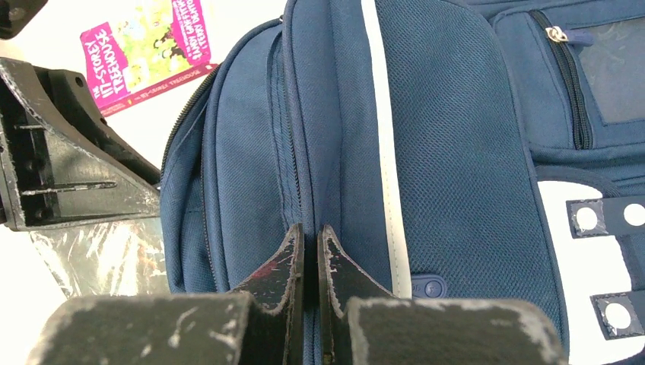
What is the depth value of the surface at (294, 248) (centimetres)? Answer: Approx. 10.9 cm.
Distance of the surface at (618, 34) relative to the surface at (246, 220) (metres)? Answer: Approx. 0.336 m.
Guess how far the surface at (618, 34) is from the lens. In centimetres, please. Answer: Approx. 27.0 cm.
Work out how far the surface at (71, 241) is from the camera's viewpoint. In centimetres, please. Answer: Approx. 22.6 cm.
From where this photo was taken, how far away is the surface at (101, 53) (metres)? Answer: Approx. 0.473 m.
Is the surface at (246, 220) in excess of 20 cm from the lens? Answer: No.
